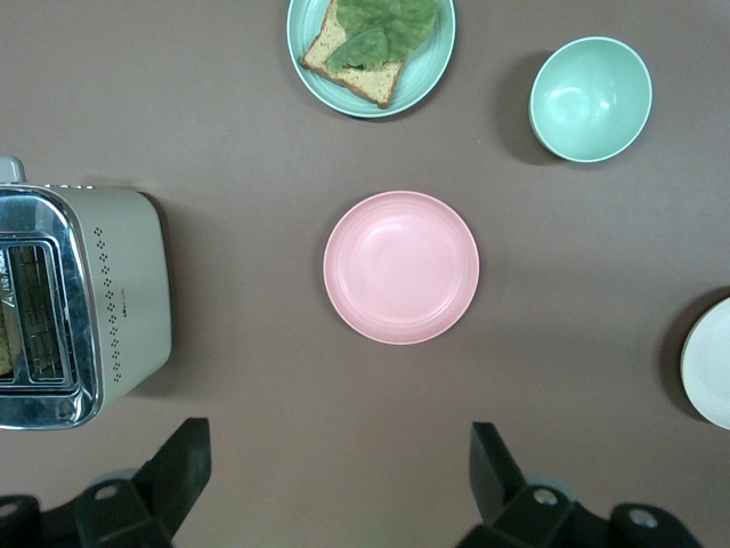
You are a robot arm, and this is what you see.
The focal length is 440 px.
Q: The pink plate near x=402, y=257 — how much sideways and how much up or down to line up?
a. 5.4 centimeters right; 5.3 centimeters up b. 5.4 centimeters left; 5.3 centimeters up c. 5.4 centimeters right; 5.3 centimeters down d. 5.4 centimeters left; 5.3 centimeters down
A: a.
Q: Which way in the onboard image, up or down, gets the tool pointing at the toaster?
a. down b. up
A: b.
Q: For the toaster, what's the left/right correction for the gripper?
a. 26.8 centimeters left b. 26.8 centimeters right
A: a.
Q: How far does the TCP still need to travel forward to reach the level of the pink plate?
a. 86.8 centimeters b. 21.1 centimeters c. 42.8 centimeters
A: c.
Q: How far forward is the toaster, measured from the fingertips along where the gripper points?
a. 26.9 centimeters b. 14.0 centimeters c. 7.3 centimeters
A: a.
